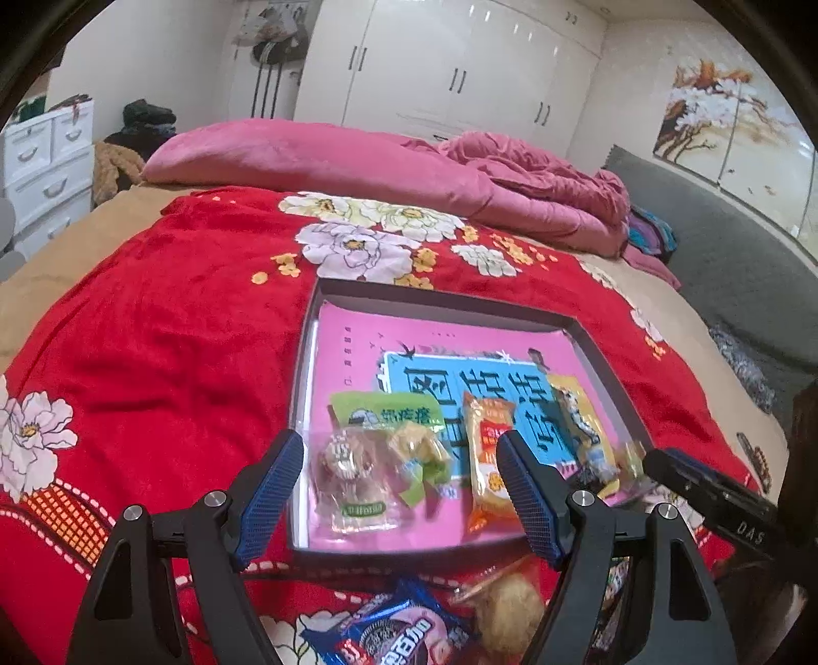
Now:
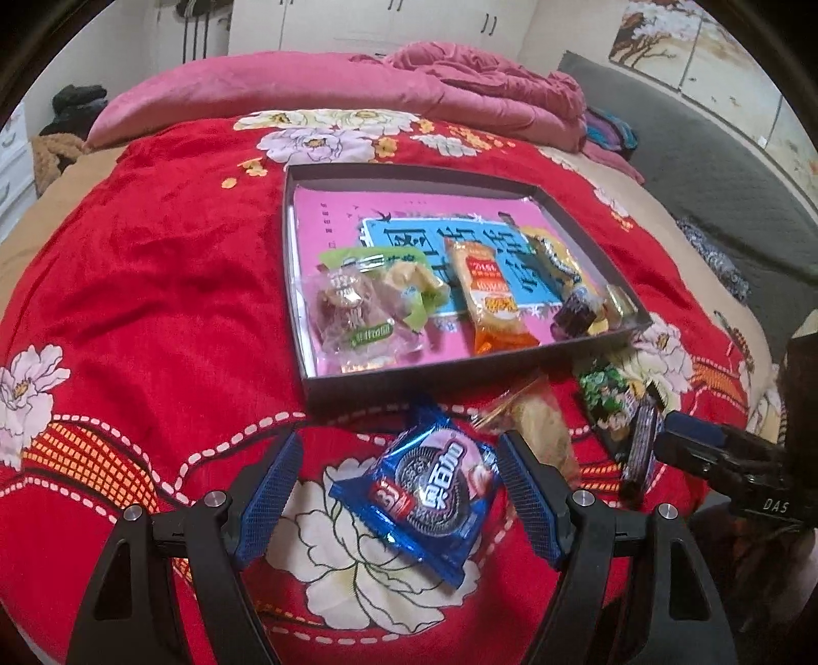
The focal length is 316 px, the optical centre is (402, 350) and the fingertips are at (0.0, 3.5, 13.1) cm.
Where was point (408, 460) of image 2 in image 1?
[376, 628]
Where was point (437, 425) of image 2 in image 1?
[411, 602]
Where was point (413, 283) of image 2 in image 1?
[417, 454]
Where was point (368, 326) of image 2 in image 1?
[360, 502]
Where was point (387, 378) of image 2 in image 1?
[371, 555]
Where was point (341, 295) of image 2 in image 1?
[339, 467]
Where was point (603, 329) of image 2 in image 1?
[612, 491]
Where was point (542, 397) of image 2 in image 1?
[526, 577]
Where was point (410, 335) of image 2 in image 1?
[404, 509]
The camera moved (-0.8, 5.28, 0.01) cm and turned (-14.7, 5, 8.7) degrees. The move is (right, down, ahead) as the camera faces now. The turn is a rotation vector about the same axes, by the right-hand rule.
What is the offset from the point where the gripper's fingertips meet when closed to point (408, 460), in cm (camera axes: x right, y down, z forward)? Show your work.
Match in image 1: (376, 628)
Lens distortion: too large to triangulate
Depth ≈ 13.7 cm
Right of the camera ≈ 0.3 cm
Down from the camera ≈ 5.0 cm
Offset = (right, down, depth) - fingertips = (0.3, 5.0, 13.7) - (0.0, 3.5, 13.1) = (0.3, 1.5, 0.6) cm
Between the fingers? maybe
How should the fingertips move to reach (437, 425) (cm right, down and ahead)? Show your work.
Match in image 1: (411, 602)
Lens distortion: too large to triangulate
Depth ≈ 14.8 cm
Right of the camera = (x - centre x) × depth / focal length = (437 - 402) × 14.8 / 316 = 1.6 cm
Down from the camera = (y - centre y) × depth / focal length = (425 - 350) × 14.8 / 316 = 3.5 cm
Offset = (right, down, depth) - fingertips = (1.6, 3.5, 14.8) - (0.0, 3.5, 13.1) = (1.6, 0.0, 1.7) cm
Between the fingers? no
